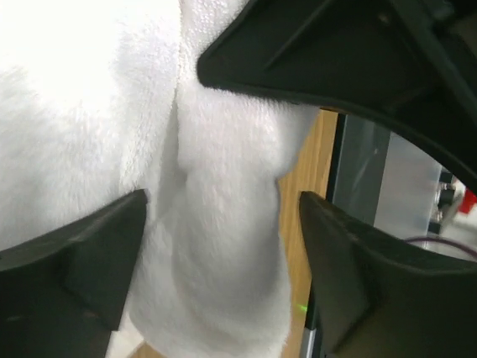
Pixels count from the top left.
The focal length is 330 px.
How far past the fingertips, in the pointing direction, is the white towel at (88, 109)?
1.4cm

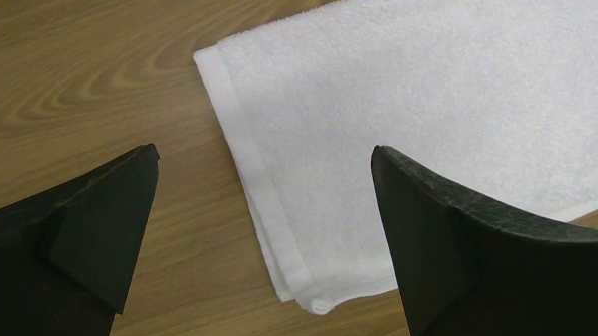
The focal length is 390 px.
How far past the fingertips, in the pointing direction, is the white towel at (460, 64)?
9.9cm

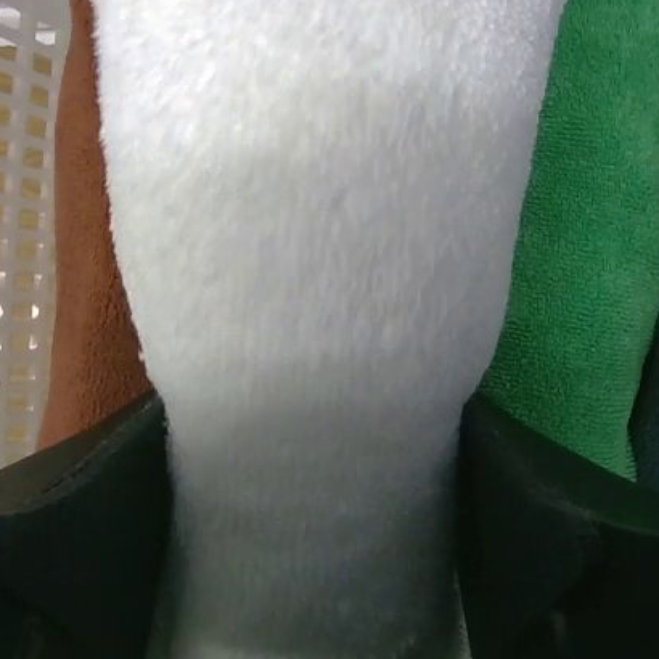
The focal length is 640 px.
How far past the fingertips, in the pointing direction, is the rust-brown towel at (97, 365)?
0.6cm

